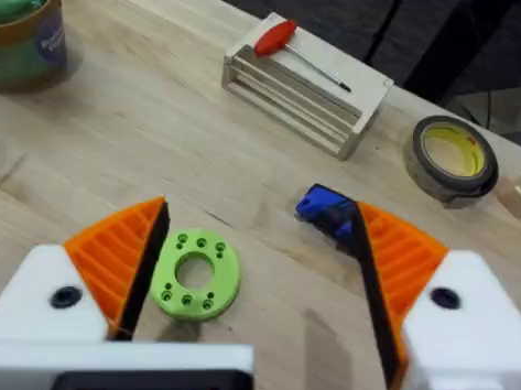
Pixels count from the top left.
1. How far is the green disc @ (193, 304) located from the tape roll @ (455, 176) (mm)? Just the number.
334
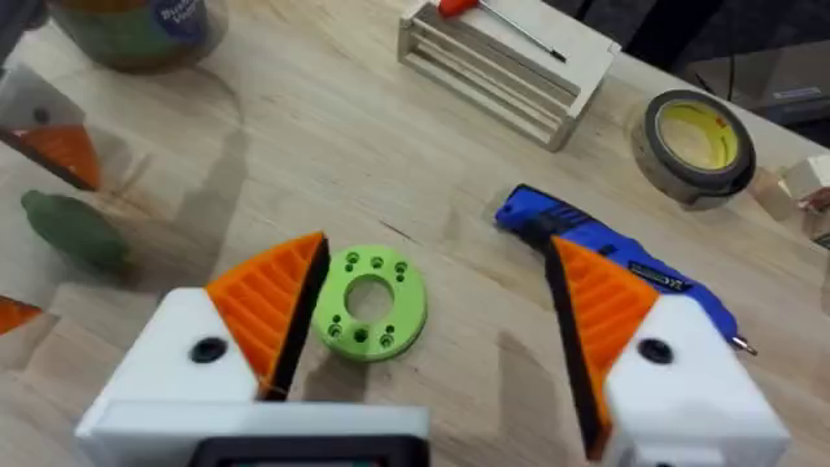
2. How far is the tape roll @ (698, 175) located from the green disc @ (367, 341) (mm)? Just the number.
329
